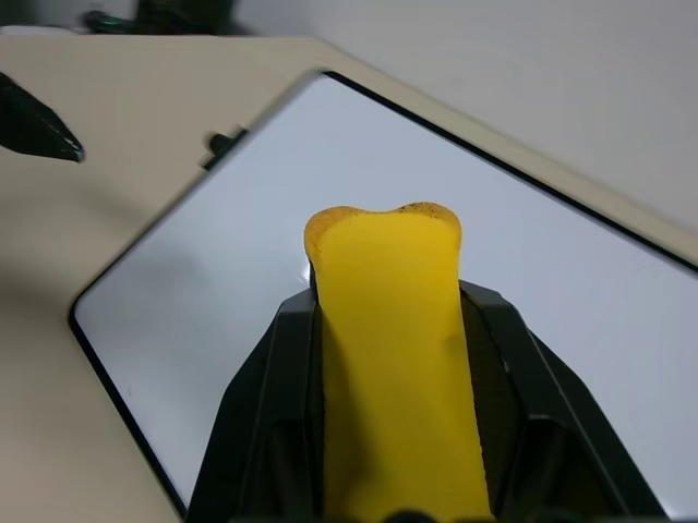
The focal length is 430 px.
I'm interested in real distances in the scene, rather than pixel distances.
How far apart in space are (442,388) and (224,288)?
156 mm

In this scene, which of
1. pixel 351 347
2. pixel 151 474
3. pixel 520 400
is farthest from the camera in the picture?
pixel 151 474

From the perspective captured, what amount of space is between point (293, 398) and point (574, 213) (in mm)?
169

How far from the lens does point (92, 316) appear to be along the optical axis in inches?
8.99

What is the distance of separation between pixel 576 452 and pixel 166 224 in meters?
0.23

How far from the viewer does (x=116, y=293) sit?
230mm

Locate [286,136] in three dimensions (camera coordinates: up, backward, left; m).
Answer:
(0.071, -0.245, 0.033)

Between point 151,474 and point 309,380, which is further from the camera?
point 151,474

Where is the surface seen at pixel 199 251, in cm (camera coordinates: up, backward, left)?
(0.5, -22.8, 7.7)

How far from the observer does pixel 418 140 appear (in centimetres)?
22.3

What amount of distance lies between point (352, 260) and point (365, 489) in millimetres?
44

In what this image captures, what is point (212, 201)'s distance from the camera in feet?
0.79

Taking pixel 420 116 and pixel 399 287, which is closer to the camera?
pixel 399 287

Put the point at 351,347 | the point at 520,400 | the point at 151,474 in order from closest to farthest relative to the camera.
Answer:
the point at 520,400 → the point at 351,347 → the point at 151,474

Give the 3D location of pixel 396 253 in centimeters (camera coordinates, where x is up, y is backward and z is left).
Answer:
(0.2, -9.4, -1.2)

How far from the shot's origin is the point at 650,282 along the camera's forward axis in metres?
0.17

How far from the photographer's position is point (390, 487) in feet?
0.25

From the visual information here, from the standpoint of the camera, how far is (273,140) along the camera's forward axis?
24.7cm

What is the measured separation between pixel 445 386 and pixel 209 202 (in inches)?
7.56

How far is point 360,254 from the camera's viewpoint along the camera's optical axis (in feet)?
0.31

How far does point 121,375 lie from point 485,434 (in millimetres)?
192

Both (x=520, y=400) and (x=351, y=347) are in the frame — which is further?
(x=351, y=347)

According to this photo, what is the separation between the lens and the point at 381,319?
87mm
